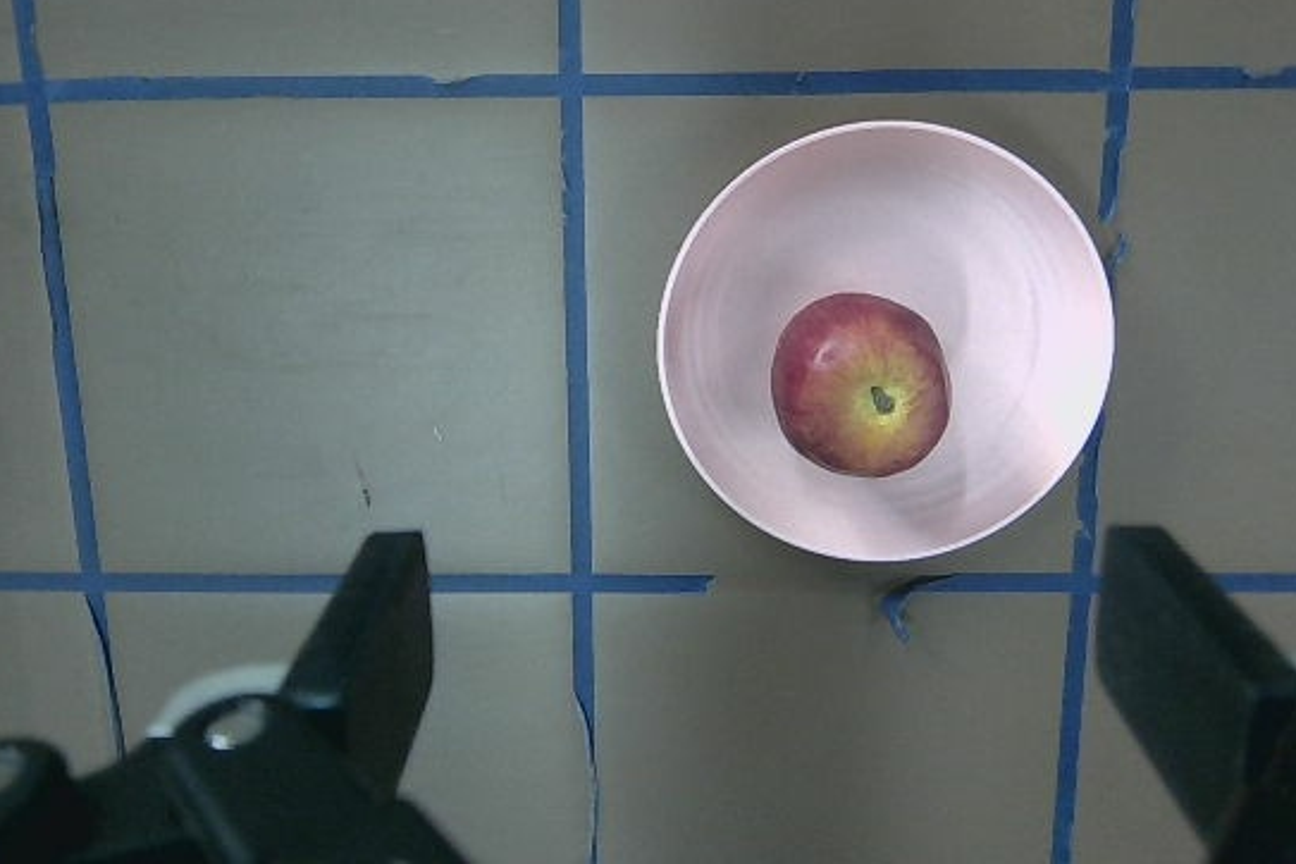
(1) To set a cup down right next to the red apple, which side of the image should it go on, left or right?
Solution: right
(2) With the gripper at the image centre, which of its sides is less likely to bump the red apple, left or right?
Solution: left
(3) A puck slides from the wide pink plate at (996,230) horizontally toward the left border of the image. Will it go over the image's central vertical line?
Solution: yes
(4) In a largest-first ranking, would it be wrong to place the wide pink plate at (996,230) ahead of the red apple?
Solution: no
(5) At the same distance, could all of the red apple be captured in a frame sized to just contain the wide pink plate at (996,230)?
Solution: yes
